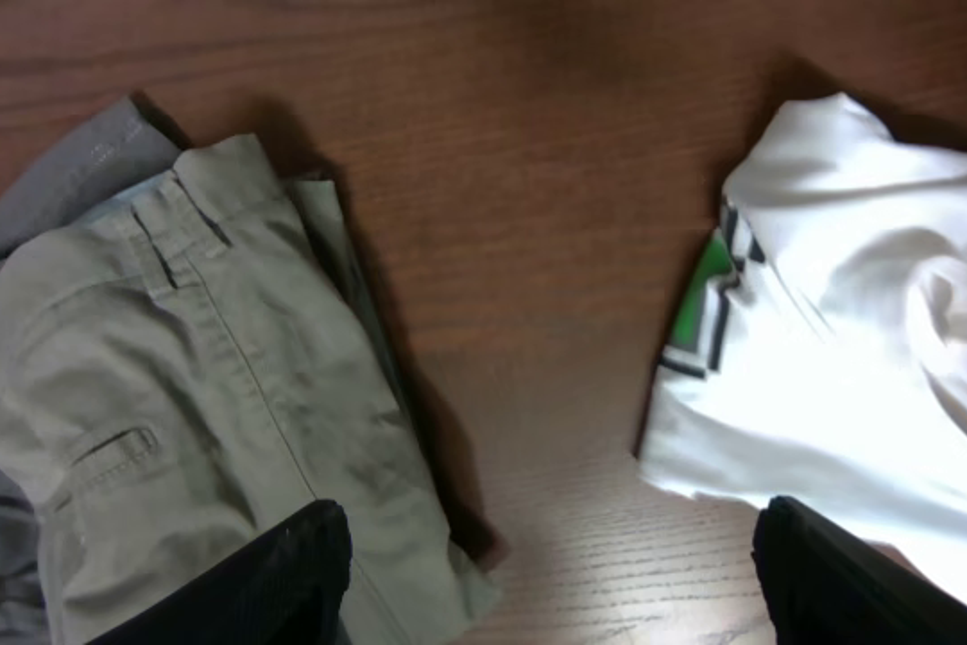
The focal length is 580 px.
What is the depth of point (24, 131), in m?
0.35
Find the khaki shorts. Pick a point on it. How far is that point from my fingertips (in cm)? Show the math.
Where the fingertips would meet: pixel (547, 528), depth ≈ 9.5 cm
Khaki shorts: pixel (188, 411), depth ≈ 27.0 cm
Forward = object depth - fingertip depth = 27.0 - 9.5 = 17.5 cm
Right of the fingertips ≈ -17.0 cm
Down from the fingertips ≈ 0.8 cm
Distance = √(forward² + right² + down²) = √(17.5² + (-17.0)² + 0.8²) = 24.4 cm
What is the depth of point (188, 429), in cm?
26.9
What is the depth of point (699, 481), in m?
0.32
